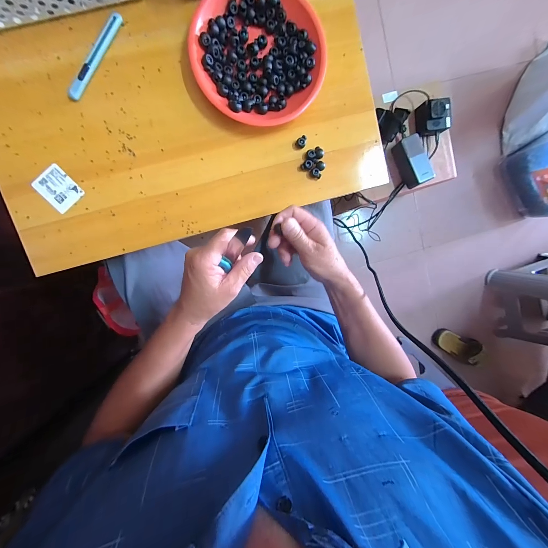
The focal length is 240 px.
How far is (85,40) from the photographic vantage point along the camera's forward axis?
1.138 feet

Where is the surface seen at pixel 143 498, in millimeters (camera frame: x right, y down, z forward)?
(-103, 177, 186)

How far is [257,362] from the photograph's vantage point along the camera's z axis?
317 mm

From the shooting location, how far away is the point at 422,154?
0.63 meters

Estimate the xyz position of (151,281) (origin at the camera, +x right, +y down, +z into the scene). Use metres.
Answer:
(-0.233, 0.013, 0.449)

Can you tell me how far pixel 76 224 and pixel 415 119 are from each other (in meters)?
0.84

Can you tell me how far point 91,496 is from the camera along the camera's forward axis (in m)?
0.21

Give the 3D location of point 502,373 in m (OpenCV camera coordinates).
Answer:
(1.075, 0.467, 1.107)

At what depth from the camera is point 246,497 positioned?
16.4cm

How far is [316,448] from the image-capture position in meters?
0.20

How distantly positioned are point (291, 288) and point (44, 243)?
16.89 inches

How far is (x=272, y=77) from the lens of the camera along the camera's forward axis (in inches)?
13.99

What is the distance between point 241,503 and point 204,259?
0.719ft

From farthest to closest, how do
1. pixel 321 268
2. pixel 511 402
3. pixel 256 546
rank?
pixel 511 402 → pixel 321 268 → pixel 256 546

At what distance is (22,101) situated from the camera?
345 mm

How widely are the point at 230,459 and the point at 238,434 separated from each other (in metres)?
0.02

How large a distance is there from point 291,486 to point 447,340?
111.1 cm

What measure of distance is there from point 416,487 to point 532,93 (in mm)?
1390

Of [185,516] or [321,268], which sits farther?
[321,268]

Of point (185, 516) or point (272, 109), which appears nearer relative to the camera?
point (185, 516)

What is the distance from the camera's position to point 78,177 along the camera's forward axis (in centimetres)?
36.0

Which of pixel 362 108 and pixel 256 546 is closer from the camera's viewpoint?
pixel 256 546

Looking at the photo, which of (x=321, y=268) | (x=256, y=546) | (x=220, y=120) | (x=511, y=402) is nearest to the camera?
(x=256, y=546)
